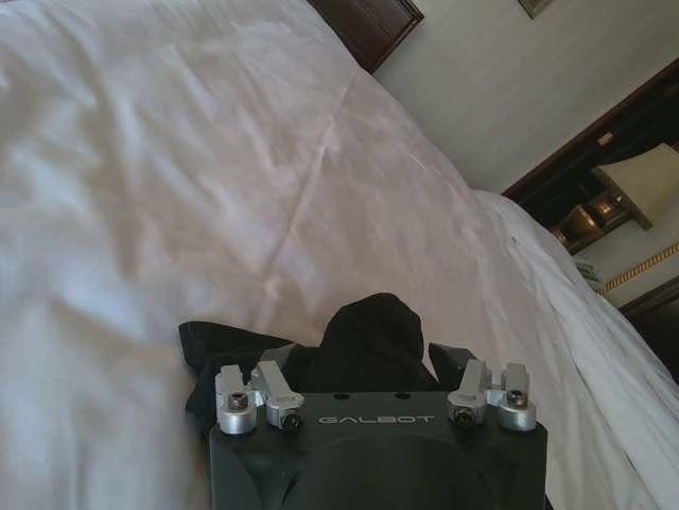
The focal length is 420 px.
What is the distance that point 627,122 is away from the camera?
3044mm

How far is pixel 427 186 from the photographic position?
35.75 inches

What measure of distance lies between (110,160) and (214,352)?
166 mm

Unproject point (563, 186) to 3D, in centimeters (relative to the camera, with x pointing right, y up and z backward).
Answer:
(177.7, 59.2, -331.9)

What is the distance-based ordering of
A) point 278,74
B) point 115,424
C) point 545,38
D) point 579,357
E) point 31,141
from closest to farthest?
1. point 115,424
2. point 31,141
3. point 278,74
4. point 579,357
5. point 545,38

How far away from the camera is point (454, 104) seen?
320.7 cm

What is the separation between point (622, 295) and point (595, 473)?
185.3cm

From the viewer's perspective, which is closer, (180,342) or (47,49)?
(180,342)

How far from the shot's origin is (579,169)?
3.24m

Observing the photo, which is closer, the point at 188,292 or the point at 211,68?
the point at 188,292

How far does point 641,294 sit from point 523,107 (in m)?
1.76

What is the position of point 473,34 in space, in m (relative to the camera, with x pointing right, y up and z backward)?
(0.936, 1.596, -2.932)

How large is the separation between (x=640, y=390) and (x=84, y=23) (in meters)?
1.10

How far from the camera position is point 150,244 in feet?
0.86

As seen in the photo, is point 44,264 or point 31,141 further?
point 31,141

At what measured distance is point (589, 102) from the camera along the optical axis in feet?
10.29

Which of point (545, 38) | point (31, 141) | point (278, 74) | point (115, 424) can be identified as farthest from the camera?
point (545, 38)

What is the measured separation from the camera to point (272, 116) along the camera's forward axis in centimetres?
53.7

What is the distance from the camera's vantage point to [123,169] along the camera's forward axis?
29.7cm

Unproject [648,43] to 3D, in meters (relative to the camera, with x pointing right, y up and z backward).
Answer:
(2.145, 1.517, -2.896)

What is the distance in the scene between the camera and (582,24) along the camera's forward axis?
2860mm

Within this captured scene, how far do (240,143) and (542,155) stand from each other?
350.8cm

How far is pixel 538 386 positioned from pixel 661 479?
328 mm
